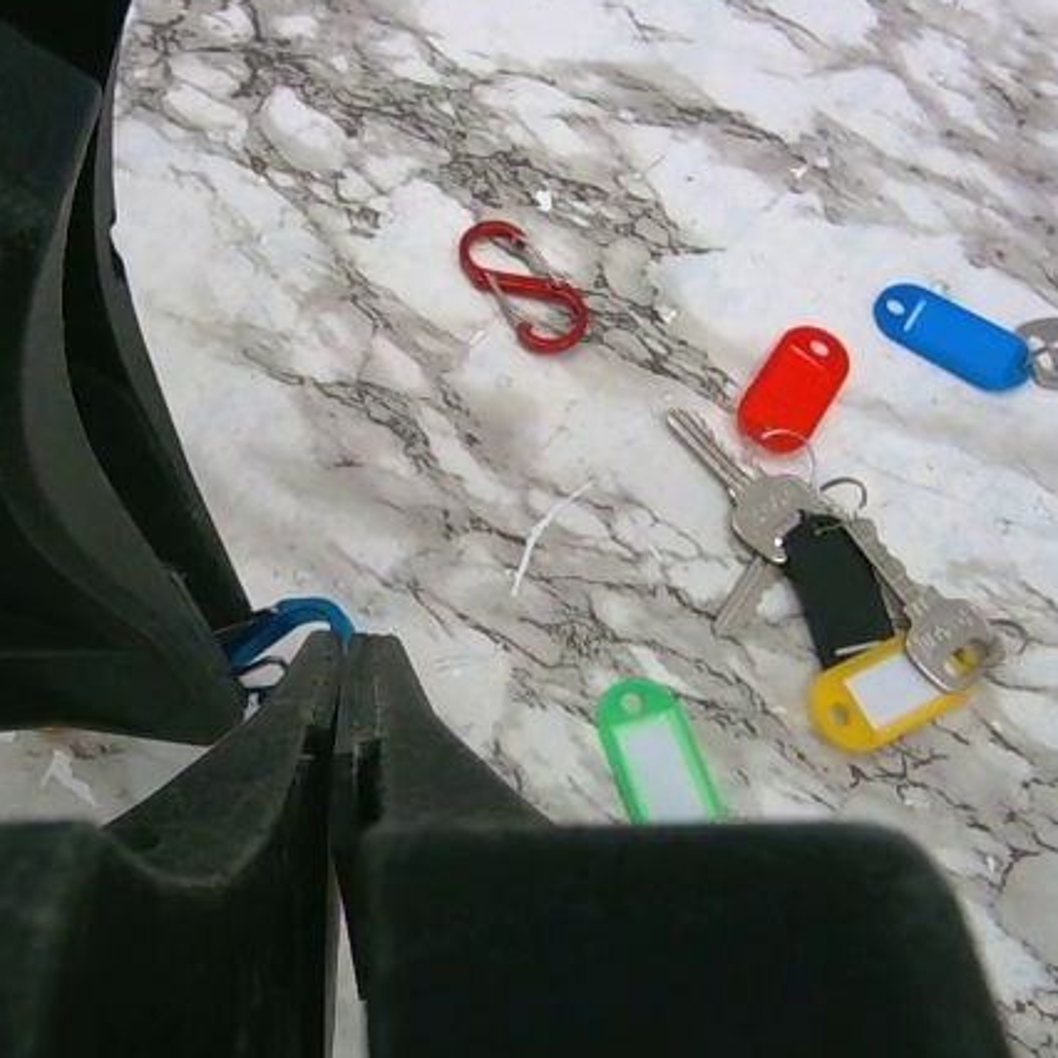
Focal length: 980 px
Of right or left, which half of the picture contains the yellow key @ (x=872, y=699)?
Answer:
right
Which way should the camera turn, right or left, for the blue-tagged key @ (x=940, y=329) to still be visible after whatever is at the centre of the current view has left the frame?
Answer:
right
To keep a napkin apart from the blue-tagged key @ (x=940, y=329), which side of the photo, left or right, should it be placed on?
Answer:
left
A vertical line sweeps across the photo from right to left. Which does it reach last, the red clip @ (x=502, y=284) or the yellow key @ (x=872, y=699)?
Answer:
the red clip
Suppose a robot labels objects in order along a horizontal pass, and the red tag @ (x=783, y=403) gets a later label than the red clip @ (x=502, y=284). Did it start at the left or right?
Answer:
left
